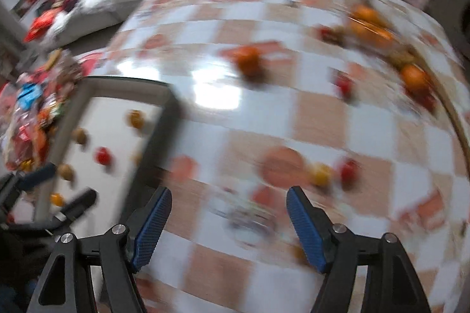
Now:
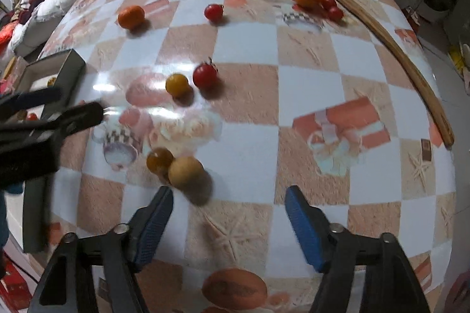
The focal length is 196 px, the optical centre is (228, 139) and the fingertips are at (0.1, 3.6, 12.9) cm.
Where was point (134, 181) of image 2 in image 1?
[270, 261]
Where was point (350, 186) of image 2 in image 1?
[416, 259]
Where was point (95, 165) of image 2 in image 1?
[218, 240]
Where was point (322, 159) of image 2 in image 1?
[407, 241]
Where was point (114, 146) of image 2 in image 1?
[245, 225]
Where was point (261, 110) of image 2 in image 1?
[379, 204]
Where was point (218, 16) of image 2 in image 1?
[350, 93]
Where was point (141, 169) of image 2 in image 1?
[280, 252]
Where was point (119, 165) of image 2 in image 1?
[249, 243]
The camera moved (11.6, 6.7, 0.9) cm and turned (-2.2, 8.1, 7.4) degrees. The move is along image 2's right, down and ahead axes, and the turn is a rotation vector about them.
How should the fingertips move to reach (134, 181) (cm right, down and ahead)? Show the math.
Match in image 1: (270, 261)
Lens distortion: too large to triangulate
Depth by eye ≈ 16.1 cm
Right of the camera ≈ -8.6 cm
Down from the camera ≈ 3.8 cm
From the fingertips = (right, down, depth) − fingertips = (-8.6, 3.8, 16.1) − (0.1, 3.6, 12.9) = (-8.7, 0.2, 3.2) cm
Between the fingers? no
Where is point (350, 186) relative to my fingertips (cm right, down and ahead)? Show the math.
Match in image 1: (416, 259)
Lens distortion: too large to triangulate
Depth by eye ≈ 13.9 cm
Right of the camera ≈ 10.3 cm
Down from the camera ≈ 4.0 cm
From the fingertips = (right, down, depth) − fingertips = (10.3, 4.0, 13.9) − (0.1, 3.6, 12.9) = (10.2, 0.4, 1.0) cm
Between the fingers? no
